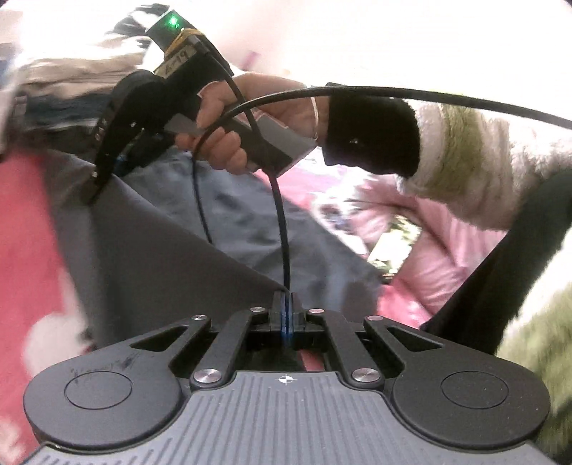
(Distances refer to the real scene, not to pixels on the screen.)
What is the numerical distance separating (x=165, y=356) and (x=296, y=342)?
52 millimetres

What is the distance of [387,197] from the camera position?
604 mm

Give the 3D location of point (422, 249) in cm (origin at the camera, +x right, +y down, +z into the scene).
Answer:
(30.5, 3.2, 56.7)

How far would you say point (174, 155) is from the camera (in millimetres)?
417

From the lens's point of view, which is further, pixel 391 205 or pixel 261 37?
pixel 261 37

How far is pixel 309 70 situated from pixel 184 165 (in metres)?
1.663

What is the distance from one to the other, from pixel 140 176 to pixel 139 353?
1.115ft

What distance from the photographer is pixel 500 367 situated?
0.053m

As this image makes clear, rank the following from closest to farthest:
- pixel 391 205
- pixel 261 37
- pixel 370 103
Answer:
pixel 370 103, pixel 391 205, pixel 261 37

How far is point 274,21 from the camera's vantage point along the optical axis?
4.976ft

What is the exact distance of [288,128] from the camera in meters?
0.215

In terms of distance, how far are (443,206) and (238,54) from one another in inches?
72.17

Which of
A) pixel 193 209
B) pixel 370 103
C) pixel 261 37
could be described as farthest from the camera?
pixel 261 37

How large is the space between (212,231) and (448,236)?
50.0cm

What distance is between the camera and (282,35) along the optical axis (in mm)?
1635

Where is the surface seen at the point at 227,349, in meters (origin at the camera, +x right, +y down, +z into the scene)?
(-0.019, 0.034, 0.073)

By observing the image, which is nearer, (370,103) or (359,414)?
(359,414)

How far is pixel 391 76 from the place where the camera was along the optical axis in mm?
1365

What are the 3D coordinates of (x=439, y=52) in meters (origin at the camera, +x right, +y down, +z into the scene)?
(0.902, -1.112, 1.145)

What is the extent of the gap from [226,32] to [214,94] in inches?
72.47

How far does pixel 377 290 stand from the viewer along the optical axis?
1.622 feet

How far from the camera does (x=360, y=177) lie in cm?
62.9
